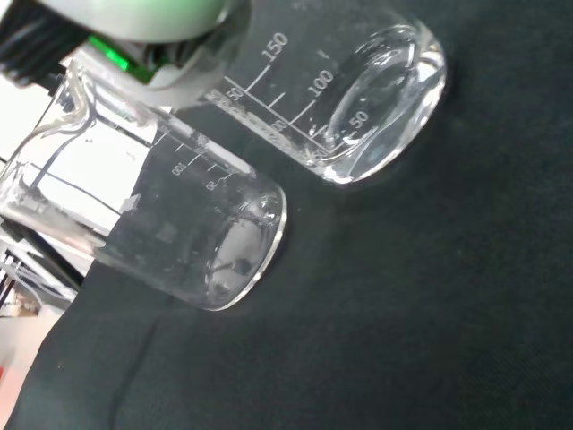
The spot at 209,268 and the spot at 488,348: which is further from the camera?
The spot at 209,268
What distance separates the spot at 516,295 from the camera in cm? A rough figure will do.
12 centimeters
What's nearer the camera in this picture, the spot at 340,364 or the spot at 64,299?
The spot at 340,364
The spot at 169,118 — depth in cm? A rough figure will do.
21 centimeters
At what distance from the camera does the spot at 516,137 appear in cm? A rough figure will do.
15 centimeters
